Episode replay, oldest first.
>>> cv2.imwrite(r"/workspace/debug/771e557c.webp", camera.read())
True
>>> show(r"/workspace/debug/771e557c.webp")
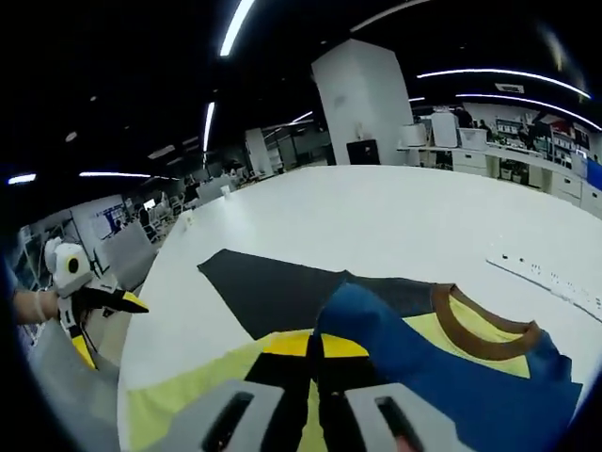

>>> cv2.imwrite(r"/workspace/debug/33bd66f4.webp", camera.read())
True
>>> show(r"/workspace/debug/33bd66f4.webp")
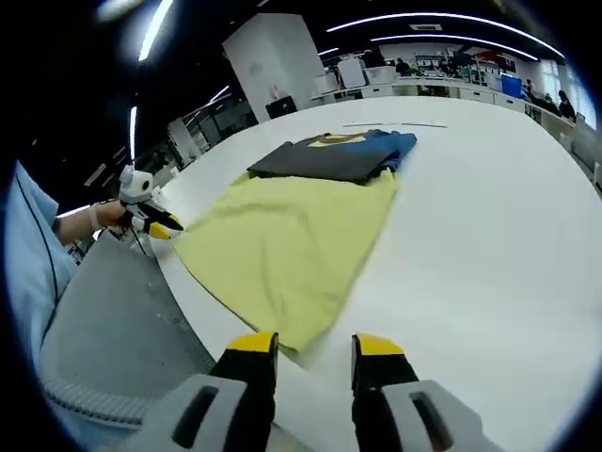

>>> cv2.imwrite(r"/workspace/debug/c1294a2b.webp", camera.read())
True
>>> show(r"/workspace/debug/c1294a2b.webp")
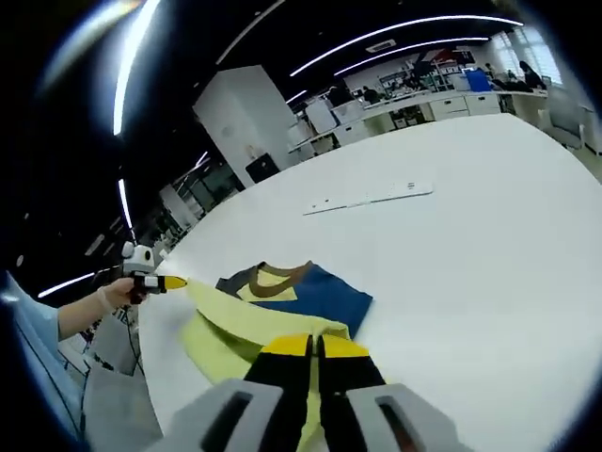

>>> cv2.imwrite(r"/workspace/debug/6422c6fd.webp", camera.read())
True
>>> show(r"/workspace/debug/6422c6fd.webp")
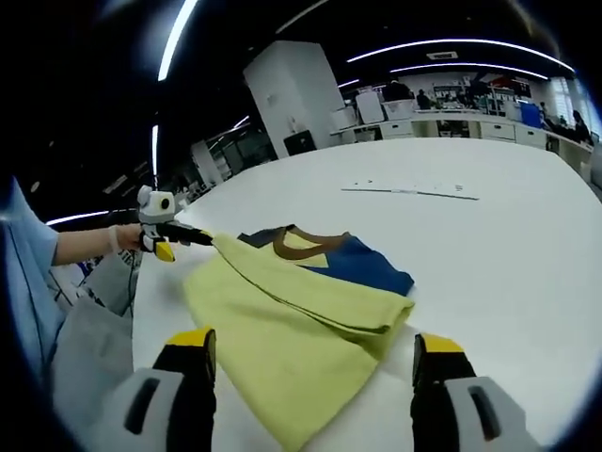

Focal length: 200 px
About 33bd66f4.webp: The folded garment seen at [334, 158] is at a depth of 31 centimeters.
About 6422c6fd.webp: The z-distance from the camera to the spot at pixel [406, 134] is 173 centimeters.
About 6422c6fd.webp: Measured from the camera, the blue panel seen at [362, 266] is 20 centimeters away.
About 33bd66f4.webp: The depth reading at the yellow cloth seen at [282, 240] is 21 centimeters.
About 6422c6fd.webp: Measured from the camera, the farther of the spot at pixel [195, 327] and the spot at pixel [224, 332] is the spot at pixel [195, 327].
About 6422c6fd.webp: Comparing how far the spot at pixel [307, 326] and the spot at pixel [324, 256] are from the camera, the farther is the spot at pixel [324, 256].
